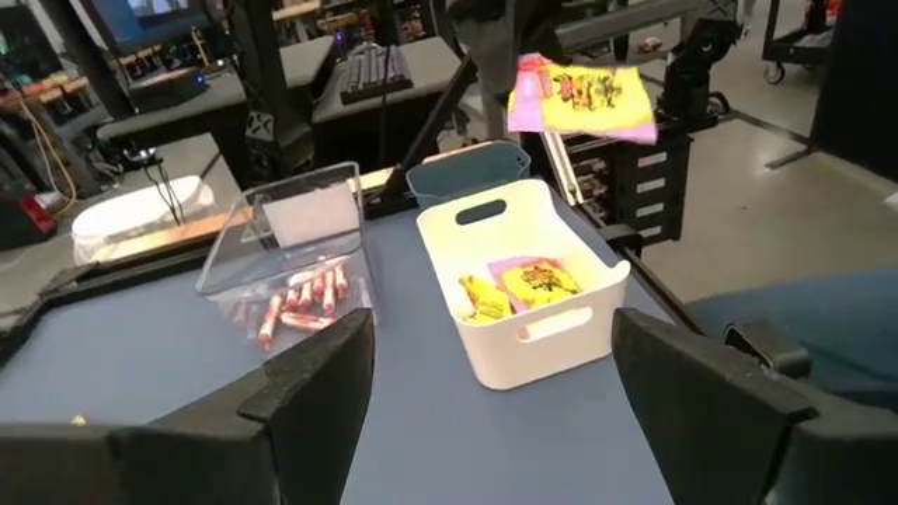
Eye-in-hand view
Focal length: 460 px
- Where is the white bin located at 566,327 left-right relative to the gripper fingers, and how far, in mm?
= right by 73
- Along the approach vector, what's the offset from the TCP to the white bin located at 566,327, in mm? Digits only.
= 203
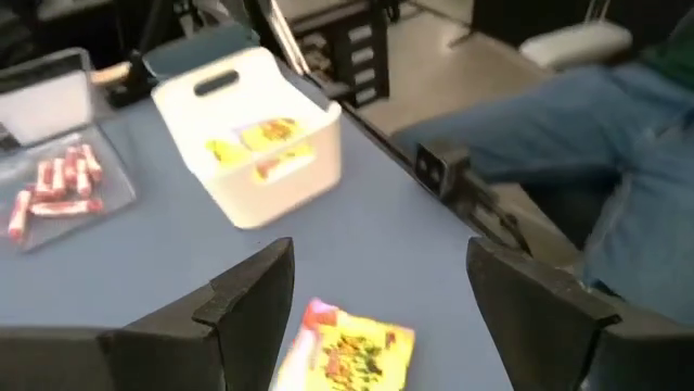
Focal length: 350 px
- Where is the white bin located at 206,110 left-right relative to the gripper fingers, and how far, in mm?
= left by 184
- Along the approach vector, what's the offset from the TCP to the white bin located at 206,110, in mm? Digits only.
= 335
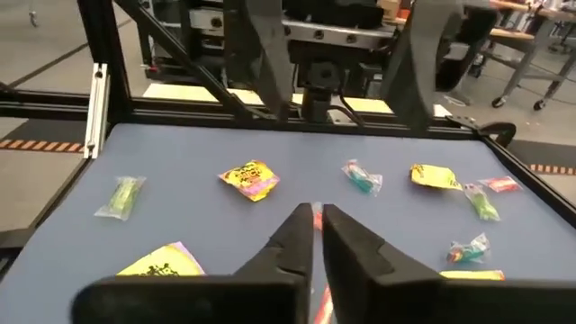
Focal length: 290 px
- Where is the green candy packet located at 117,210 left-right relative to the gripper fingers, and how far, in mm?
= left by 220
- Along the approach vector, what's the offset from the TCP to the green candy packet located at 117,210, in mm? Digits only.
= 212
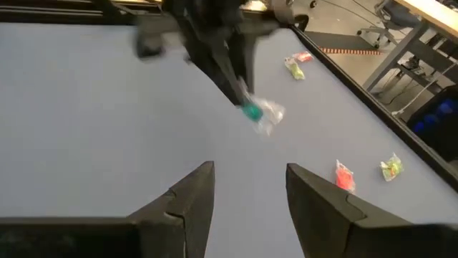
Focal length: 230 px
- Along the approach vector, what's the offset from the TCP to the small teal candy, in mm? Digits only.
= 156
